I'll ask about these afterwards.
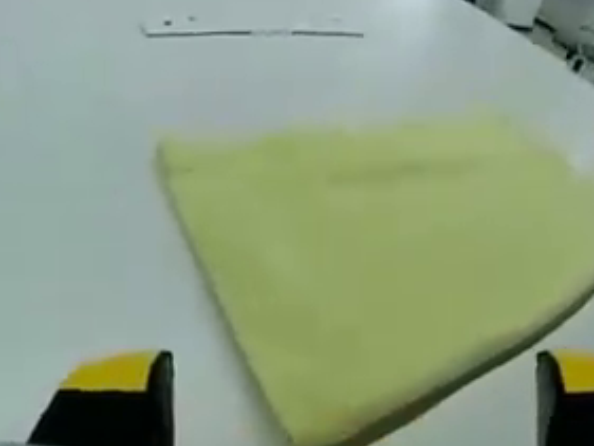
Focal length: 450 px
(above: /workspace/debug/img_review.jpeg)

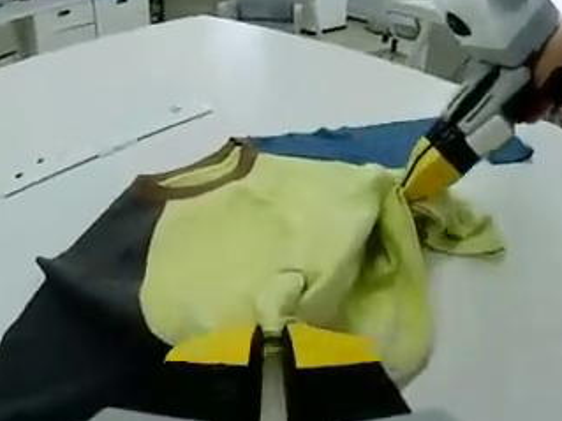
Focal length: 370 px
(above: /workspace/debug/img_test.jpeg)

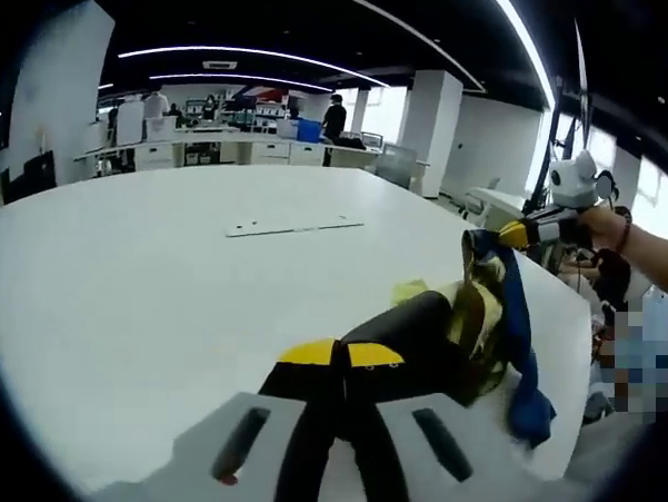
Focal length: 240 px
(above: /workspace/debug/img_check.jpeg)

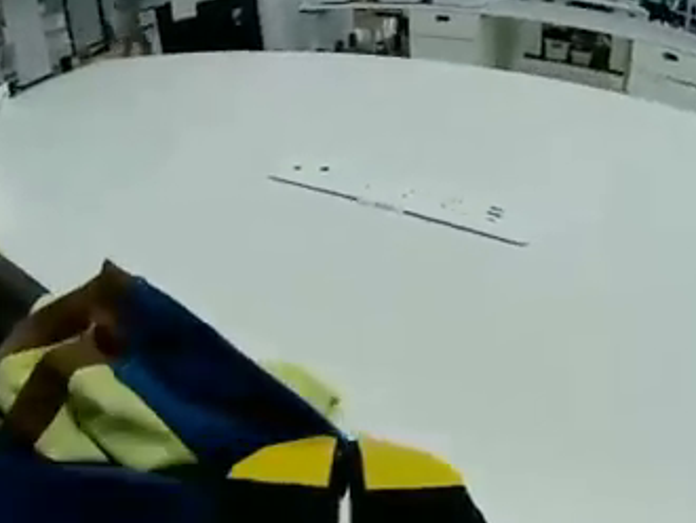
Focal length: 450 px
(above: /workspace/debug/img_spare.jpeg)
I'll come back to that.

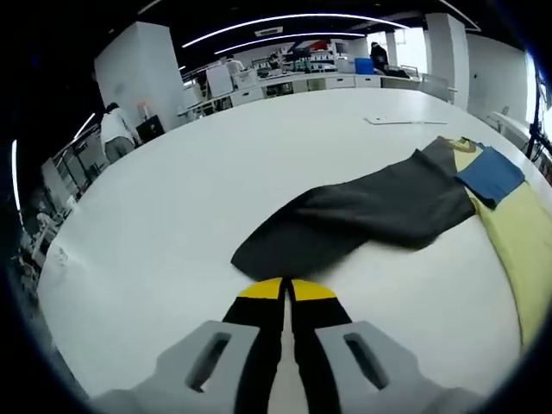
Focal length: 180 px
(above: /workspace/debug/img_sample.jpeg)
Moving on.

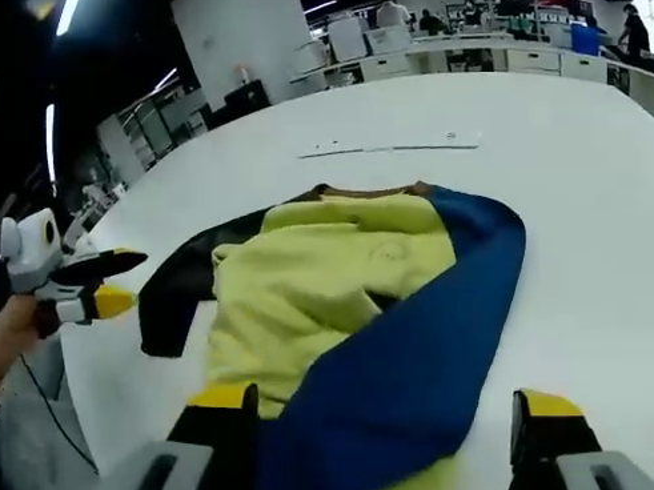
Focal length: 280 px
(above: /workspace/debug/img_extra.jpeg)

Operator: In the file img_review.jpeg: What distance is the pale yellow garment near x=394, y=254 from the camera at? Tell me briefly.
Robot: Roughly 27.3 cm from the viewpoint.
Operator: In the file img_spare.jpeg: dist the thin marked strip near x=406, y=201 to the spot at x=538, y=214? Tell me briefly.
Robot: Roughly 13.5 cm.
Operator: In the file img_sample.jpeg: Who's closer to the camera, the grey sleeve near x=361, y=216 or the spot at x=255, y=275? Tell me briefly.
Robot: Should be the spot at x=255, y=275.
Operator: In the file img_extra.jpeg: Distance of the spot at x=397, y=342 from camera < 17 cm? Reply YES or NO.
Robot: YES
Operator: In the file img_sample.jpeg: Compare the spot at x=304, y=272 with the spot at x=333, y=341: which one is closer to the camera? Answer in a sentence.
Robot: I'd say the spot at x=333, y=341.
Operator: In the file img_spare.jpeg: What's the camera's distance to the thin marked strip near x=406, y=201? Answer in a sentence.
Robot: It's roughly 44.0 cm from the lens.
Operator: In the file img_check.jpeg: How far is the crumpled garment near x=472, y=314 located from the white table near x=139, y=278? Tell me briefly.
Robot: roughly 38.0 cm
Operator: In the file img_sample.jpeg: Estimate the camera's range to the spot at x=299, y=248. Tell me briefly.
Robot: Looks like 15.7 cm.
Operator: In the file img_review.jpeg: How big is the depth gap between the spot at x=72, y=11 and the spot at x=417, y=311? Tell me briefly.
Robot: 20.9 cm.
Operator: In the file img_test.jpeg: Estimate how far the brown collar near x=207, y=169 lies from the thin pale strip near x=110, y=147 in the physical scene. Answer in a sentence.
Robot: I get 13.0 cm.
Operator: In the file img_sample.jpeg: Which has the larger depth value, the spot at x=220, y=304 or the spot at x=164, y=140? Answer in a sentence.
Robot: My answer is the spot at x=164, y=140.
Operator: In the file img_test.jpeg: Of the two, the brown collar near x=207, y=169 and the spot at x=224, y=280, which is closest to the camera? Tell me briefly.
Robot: The spot at x=224, y=280, by the look of it.
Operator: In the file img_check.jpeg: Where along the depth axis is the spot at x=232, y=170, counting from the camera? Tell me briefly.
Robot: Somewhere near 76.7 cm.
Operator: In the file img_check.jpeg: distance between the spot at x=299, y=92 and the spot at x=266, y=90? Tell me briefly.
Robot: Best guess: 101.0 cm.
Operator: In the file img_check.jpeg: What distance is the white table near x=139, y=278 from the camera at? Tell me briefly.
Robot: Roughly 22.7 cm.
